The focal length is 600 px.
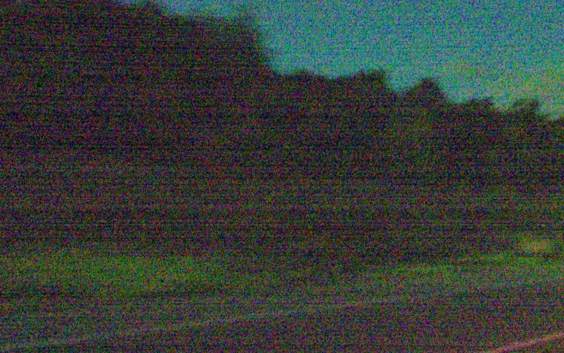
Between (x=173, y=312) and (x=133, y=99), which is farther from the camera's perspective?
(x=133, y=99)

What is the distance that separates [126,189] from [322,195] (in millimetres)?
7680

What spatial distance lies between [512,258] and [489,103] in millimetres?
53778

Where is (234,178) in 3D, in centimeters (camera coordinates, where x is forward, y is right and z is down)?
(2048, -161, 8)

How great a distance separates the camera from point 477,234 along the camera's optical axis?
24931 millimetres

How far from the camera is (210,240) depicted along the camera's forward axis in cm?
1652

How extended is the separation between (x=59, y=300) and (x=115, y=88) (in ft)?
76.9

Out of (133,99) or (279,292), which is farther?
(133,99)

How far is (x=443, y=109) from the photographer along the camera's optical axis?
182ft

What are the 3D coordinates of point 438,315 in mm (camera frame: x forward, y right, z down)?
(9296, 2462, 2096)

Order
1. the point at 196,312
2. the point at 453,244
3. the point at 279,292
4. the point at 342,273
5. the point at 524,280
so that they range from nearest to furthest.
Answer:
the point at 196,312
the point at 279,292
the point at 524,280
the point at 342,273
the point at 453,244

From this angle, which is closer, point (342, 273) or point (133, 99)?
point (342, 273)

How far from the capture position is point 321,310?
31.8 ft

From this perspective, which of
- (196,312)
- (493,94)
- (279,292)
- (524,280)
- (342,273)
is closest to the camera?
(196,312)

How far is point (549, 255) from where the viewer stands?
22.8 metres

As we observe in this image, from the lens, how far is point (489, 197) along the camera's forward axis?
30.8m

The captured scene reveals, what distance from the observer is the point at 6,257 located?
1183 centimetres

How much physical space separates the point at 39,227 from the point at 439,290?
9267mm

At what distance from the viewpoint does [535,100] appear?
66.9 m

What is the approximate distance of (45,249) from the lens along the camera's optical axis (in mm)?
13209

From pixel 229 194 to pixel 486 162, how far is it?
2428cm

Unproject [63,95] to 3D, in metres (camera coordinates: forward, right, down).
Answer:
(22.58, -8.07, -2.84)

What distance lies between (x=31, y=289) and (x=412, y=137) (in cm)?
2129
